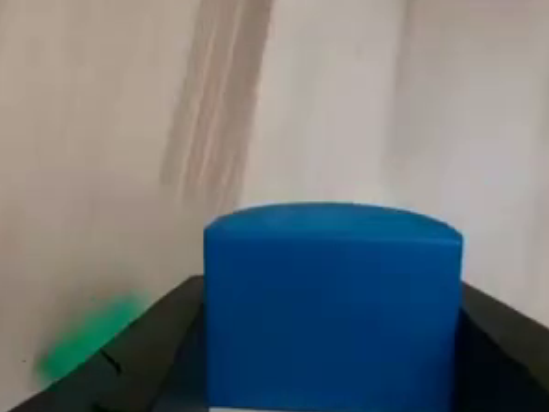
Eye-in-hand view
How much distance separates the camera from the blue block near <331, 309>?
about 0.086 meters
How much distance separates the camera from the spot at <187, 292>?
about 0.097 meters
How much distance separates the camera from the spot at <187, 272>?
about 0.184 meters
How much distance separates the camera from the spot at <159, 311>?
about 0.088 meters
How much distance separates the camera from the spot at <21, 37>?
about 0.190 meters
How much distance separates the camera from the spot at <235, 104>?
about 0.189 meters
